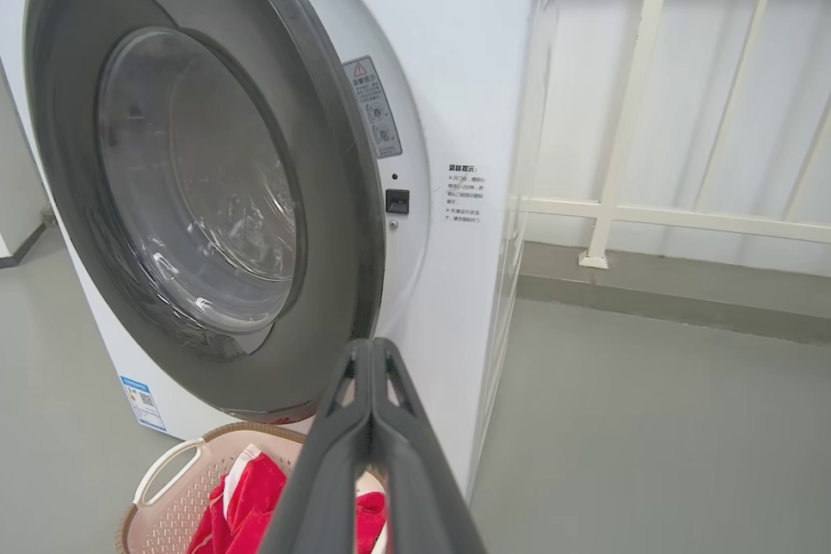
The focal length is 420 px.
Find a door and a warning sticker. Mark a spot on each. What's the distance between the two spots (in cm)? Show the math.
Door: at (194, 196), depth ≈ 55.7 cm
Warning sticker: at (376, 107), depth ≈ 37.4 cm
Offset across the image ≈ 23.3 cm
Depth offset = 55.7 - 37.4 = 18.3 cm
Distance = √(offset across the image² + depth offset²) = √(23.3² + 18.3²) = 29.6 cm
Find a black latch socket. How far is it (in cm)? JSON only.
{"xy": [397, 200], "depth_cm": 40.8}
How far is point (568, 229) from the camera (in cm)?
130.9
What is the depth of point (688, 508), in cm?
64.0
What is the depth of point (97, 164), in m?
0.515
